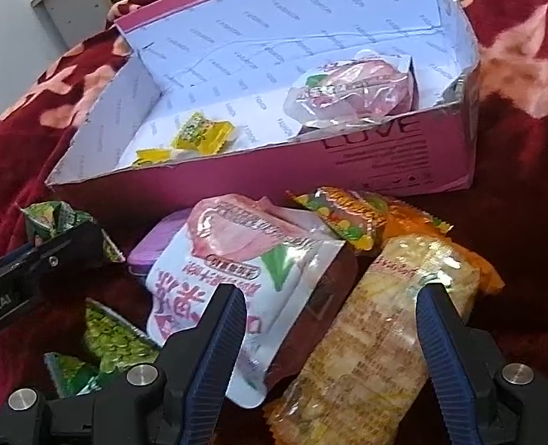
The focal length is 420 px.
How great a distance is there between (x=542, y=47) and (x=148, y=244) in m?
0.269

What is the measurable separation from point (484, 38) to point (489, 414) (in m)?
0.279

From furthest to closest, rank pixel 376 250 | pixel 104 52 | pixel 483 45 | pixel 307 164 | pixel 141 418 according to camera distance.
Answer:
pixel 104 52
pixel 483 45
pixel 307 164
pixel 376 250
pixel 141 418

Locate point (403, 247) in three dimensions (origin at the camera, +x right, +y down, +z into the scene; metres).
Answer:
(0.045, 0.009, 0.142)

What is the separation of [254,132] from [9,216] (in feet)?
0.873

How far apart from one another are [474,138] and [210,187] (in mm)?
140

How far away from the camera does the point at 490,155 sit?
195mm

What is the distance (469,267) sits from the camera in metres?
0.128

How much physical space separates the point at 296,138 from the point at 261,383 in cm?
10.6

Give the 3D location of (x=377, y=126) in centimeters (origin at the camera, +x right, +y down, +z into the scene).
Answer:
(4.3, -4.1, 17.2)

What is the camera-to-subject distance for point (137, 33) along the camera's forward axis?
339mm

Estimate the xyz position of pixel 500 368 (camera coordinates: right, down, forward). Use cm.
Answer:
(4.5, 3.1, 7.5)

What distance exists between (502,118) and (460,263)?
0.403ft

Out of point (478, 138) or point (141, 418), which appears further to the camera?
point (478, 138)

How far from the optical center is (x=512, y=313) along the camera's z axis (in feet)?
0.446

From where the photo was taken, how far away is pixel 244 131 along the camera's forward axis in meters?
0.292

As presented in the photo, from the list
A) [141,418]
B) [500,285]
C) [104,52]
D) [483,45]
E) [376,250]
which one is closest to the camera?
[141,418]

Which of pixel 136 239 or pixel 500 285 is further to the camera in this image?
pixel 136 239

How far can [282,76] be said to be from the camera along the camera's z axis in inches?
12.75

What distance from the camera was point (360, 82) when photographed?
0.211m

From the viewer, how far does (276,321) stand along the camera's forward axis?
0.468 ft

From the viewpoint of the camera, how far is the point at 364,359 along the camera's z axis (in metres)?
0.131

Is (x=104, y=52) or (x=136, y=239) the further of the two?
(x=104, y=52)
